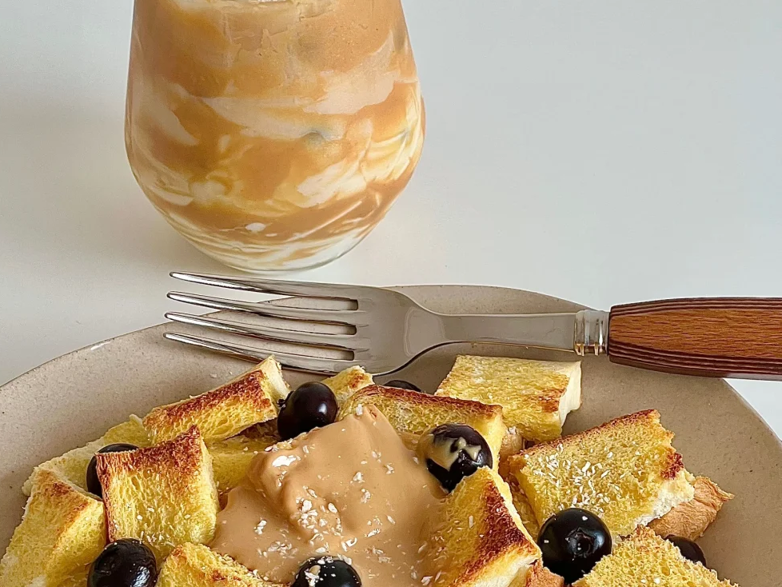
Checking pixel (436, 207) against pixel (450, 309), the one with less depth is pixel (450, 309).
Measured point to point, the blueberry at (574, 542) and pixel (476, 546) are 30 mm apart.
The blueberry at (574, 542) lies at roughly 470 mm from the camera.
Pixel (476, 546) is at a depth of 454 mm.
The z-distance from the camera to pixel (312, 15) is 511 mm.
